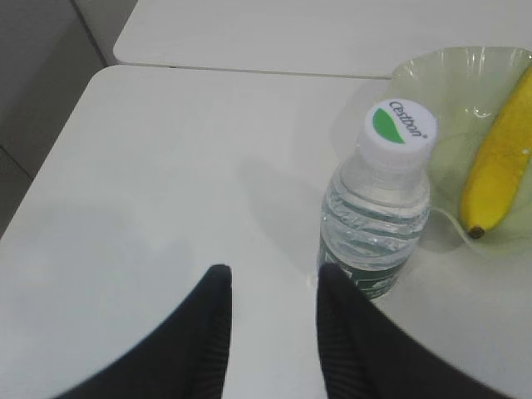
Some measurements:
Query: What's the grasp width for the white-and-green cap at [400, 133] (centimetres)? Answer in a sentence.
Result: The white-and-green cap at [400, 133] measures 2.9 centimetres across.
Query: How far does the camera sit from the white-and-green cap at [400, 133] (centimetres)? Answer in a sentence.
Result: The estimated depth of the white-and-green cap at [400, 133] from the camera is 17.2 centimetres.
